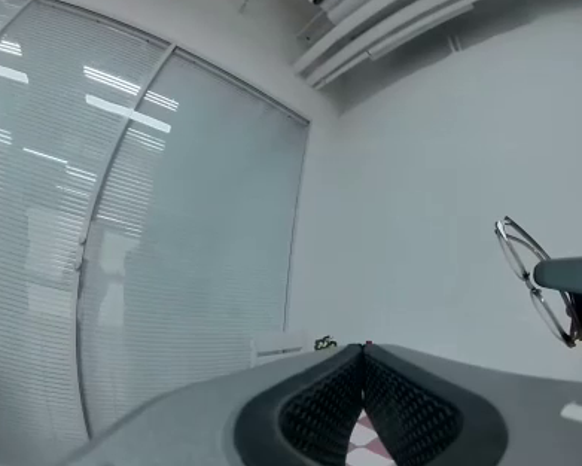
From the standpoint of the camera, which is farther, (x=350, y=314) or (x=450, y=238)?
(x=350, y=314)

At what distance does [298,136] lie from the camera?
5.345ft

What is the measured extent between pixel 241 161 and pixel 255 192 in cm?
20.5

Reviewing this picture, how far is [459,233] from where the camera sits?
0.833 meters

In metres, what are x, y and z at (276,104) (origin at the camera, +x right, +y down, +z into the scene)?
(-0.144, -0.910, 1.539)

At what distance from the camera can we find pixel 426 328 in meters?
0.871

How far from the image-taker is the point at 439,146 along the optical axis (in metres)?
1.002

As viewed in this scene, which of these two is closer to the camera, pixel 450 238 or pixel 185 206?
pixel 450 238

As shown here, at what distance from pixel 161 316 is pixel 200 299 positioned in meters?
0.206

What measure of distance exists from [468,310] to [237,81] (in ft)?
6.133

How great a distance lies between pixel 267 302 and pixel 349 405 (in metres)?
1.315

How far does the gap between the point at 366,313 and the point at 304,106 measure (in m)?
1.578

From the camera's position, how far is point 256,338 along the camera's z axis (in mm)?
1201

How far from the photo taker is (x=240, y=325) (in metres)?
1.247

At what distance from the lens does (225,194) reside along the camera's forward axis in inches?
51.47

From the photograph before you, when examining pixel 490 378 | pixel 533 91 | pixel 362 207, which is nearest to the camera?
pixel 490 378

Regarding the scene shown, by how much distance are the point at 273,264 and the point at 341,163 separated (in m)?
0.925

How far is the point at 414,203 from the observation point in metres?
1.075

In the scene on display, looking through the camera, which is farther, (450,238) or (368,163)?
(368,163)

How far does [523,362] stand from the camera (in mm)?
479

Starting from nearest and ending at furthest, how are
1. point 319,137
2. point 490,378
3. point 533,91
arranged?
1. point 490,378
2. point 533,91
3. point 319,137

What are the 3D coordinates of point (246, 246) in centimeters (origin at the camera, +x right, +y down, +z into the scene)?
(-25.7, 7.6, 133.5)

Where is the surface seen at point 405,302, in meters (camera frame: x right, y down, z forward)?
(0.560, 0.361, 0.997)
